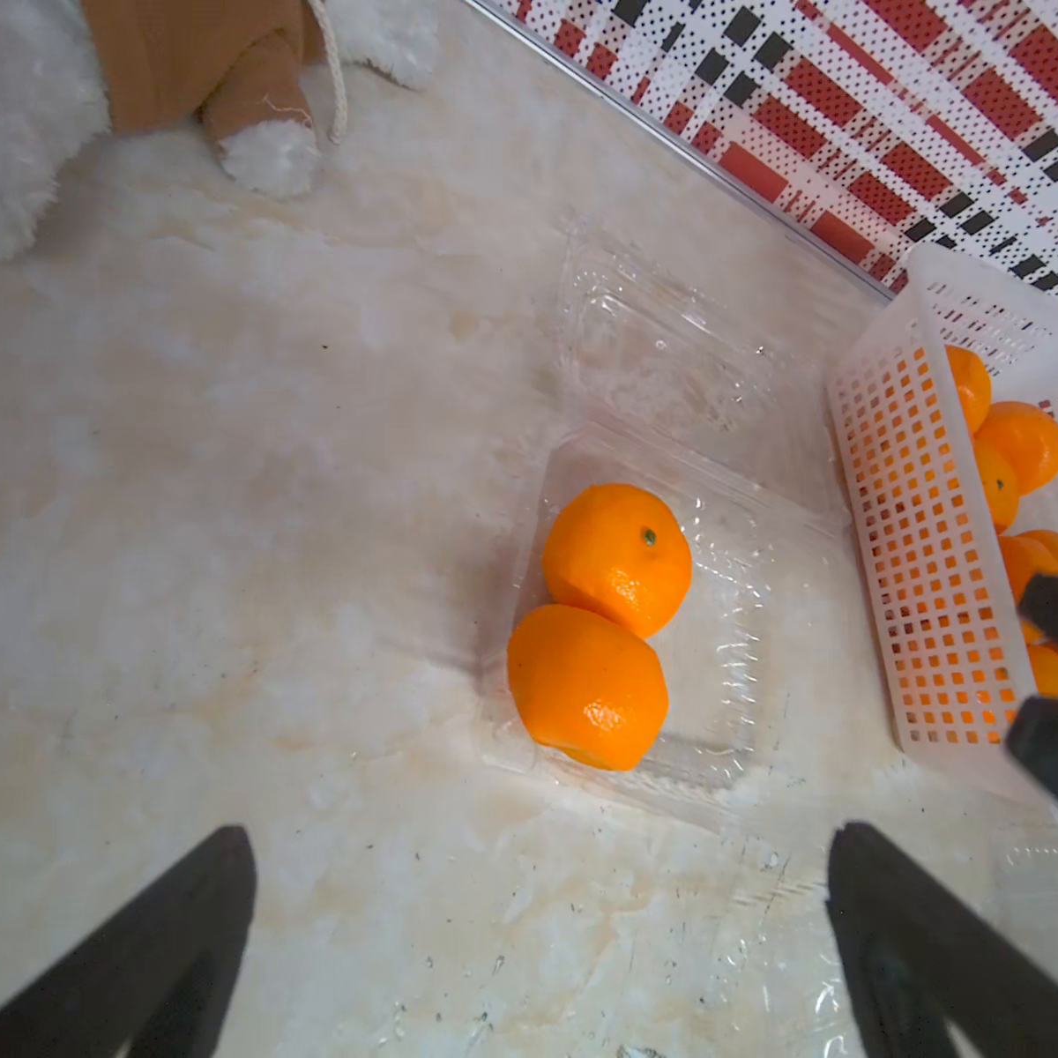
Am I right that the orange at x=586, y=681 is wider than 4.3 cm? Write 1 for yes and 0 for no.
1
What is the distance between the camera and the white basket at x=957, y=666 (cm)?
Approximately 34.5 cm.
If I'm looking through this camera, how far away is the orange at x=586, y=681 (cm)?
The orange at x=586, y=681 sits about 24.5 cm away.
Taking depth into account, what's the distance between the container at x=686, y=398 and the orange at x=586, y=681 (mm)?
About 222 mm, straight-line.
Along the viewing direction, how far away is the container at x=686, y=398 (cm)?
The camera is 40.0 cm from the container at x=686, y=398.
